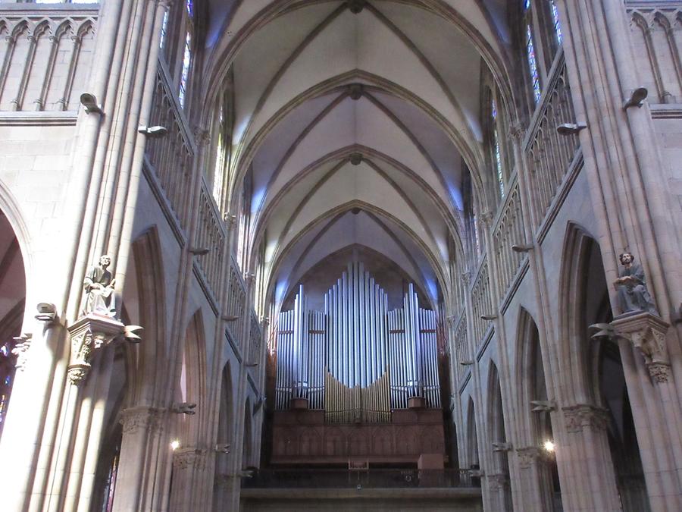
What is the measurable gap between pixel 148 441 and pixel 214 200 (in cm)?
791

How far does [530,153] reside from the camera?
57.8ft

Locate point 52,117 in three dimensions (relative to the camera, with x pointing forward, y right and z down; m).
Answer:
(12.60, -4.85, -2.33)

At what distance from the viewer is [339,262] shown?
3562 cm

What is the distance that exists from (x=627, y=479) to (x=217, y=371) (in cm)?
1262

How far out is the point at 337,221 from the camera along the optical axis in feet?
109

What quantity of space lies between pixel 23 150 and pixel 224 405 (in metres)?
12.2

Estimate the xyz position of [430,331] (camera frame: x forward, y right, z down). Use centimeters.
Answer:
(3306, 396, 334)

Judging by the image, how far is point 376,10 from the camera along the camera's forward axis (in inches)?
869

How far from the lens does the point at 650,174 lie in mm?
11227

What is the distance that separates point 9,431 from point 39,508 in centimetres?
109

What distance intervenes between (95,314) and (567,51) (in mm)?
8879

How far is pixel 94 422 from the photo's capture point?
10.4m

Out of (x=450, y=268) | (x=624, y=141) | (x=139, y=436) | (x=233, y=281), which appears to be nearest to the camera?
(x=624, y=141)

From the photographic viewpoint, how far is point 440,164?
88.4ft

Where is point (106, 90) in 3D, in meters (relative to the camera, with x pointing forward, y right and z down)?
(12.55, -3.92, -2.76)

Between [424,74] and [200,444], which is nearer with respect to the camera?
[200,444]

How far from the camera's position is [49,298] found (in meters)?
10.7

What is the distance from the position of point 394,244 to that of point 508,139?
14462mm

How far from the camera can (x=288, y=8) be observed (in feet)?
67.4

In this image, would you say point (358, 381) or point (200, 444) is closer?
point (200, 444)

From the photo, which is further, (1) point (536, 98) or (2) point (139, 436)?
(1) point (536, 98)

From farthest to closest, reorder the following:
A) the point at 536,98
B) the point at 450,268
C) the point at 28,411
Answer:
the point at 450,268, the point at 536,98, the point at 28,411
